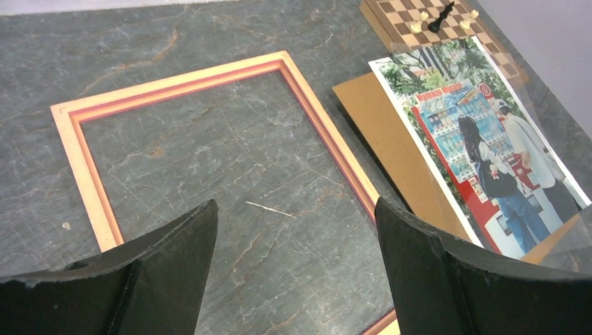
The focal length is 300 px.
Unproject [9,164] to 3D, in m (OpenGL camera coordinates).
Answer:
(-0.335, 0.005, -0.344)

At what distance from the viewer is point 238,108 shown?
45.5 centimetres

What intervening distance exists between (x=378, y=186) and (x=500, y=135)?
0.279 meters

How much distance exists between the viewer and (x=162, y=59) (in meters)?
0.456

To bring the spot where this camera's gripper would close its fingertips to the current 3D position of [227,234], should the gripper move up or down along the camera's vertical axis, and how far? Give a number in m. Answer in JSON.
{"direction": "down", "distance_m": 0.063}

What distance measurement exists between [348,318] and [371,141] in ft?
0.820

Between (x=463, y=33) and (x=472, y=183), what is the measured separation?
0.366 metres

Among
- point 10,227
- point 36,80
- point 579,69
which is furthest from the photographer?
point 579,69

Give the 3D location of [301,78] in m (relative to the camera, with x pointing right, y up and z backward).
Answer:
(0.000, 0.145, -0.485)

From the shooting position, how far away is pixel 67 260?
1.052 ft

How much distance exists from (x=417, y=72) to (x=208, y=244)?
52.6 centimetres

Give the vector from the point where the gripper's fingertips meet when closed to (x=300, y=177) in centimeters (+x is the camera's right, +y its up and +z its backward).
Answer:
(0.1, 0.6, -28.5)

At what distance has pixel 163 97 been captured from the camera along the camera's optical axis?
1.400 feet

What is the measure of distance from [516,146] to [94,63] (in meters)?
0.710

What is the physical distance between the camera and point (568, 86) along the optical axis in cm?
69.0

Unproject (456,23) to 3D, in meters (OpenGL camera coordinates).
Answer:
(0.345, 0.322, -0.664)

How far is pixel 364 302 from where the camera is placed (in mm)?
384

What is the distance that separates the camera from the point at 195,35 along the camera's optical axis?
0.491 metres

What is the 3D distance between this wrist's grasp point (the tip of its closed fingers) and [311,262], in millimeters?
260

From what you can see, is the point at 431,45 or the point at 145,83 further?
the point at 431,45

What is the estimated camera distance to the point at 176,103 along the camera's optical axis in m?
0.431

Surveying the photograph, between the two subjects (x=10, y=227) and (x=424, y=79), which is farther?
(x=424, y=79)

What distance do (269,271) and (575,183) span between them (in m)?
0.598

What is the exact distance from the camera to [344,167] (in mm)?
452

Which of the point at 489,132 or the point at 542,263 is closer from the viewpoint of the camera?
the point at 542,263

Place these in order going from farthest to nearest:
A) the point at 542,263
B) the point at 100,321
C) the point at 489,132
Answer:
the point at 489,132 → the point at 542,263 → the point at 100,321

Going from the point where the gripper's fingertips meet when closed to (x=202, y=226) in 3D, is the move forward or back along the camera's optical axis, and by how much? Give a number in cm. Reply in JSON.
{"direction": "back", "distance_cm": 2.6}
